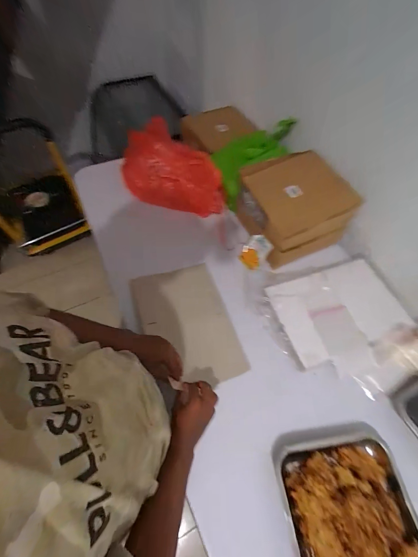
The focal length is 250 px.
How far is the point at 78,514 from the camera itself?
16.9cm

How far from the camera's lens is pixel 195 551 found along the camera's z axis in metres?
0.98

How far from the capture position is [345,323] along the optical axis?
683 millimetres

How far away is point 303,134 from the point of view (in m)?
0.85

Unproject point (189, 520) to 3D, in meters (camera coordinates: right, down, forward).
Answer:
(-0.079, 0.997, 1.011)

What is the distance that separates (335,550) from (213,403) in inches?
12.66

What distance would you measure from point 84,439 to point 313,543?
0.53m

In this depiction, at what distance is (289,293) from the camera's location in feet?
2.37

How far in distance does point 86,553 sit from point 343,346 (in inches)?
26.06

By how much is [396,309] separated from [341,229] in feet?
0.89

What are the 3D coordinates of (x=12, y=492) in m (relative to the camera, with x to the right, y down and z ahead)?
(-0.115, 0.125, 0.143)

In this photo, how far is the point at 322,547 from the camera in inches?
17.71

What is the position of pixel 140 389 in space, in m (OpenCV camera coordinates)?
(-0.097, 0.157, 0.348)

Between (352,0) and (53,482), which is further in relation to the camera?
(352,0)

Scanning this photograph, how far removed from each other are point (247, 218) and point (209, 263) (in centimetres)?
19.7

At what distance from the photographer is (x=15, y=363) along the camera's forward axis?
0.20m

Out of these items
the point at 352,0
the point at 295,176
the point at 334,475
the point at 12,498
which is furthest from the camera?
the point at 295,176

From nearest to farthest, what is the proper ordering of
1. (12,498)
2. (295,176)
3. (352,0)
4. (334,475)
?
(12,498) → (352,0) → (334,475) → (295,176)

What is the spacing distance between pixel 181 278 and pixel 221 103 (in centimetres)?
64.7

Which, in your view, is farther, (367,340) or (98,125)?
(98,125)

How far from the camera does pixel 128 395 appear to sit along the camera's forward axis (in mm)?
308

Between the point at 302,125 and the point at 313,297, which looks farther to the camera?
the point at 302,125

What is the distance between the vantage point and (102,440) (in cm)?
22.8
